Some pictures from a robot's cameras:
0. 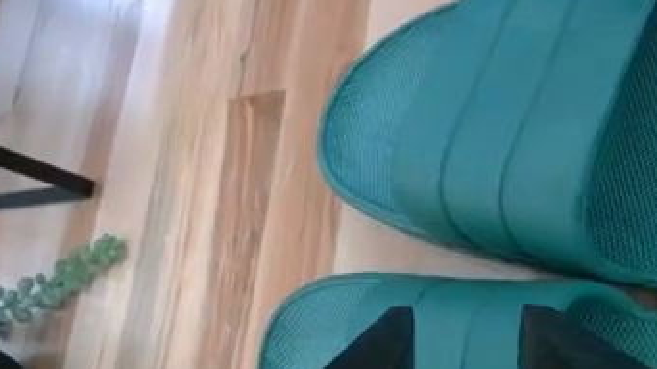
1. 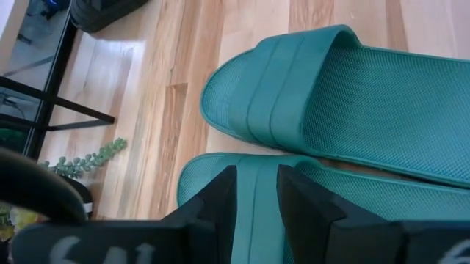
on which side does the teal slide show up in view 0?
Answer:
right
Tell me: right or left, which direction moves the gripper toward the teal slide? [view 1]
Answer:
right
